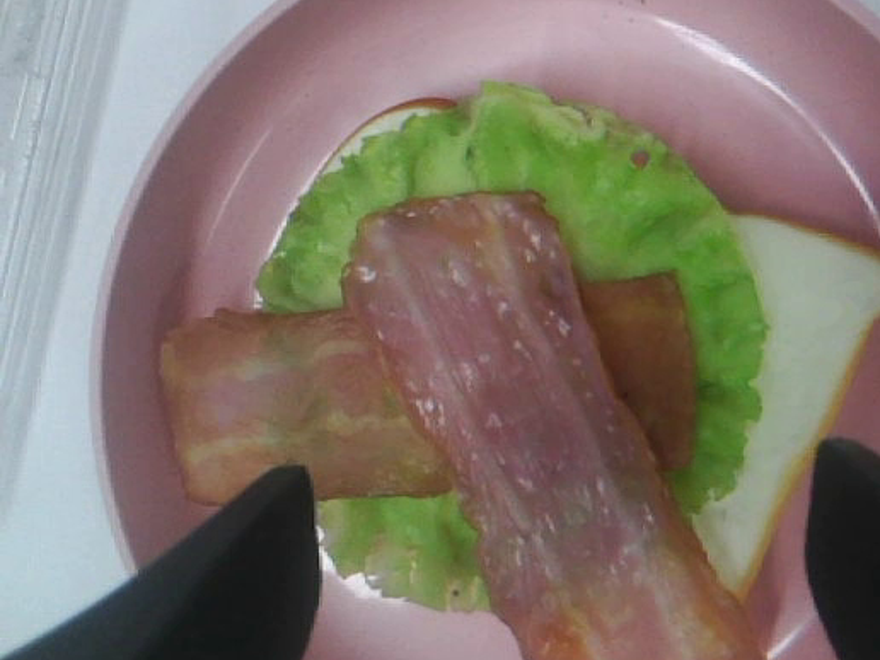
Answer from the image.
If the image's left-right axis were kept as is, which side of the lettuce leaf at (580, 171) would the bread slice at (819, 307) be on: left or right? -> Right.
In image coordinates where y increases downward, which object has the smaller y value: the lettuce leaf at (580, 171) or the bread slice at (819, 307)? -> The lettuce leaf.
Name the side of the bread slice at (819, 307) where the lettuce leaf at (580, 171) is, left or right. -> Left.
